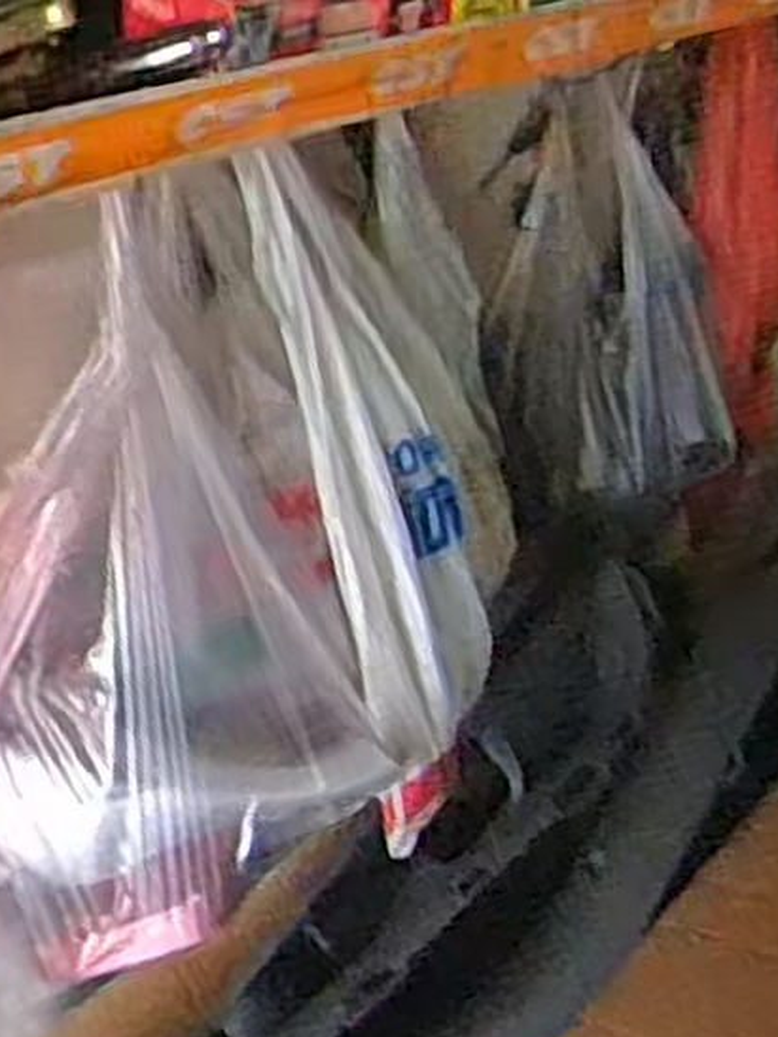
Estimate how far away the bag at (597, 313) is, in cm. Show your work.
Endpoints: (547, 84), (630, 498)
Actual span ≈ 32.1 cm
Span in the image = √((630 - 547)² + (498 - 84)²) = 422 px
Focal length ≈ 1370 px
Depth = focal length · actual span / span in the image = 1370 · 32.1 / 422 = 104.2 cm
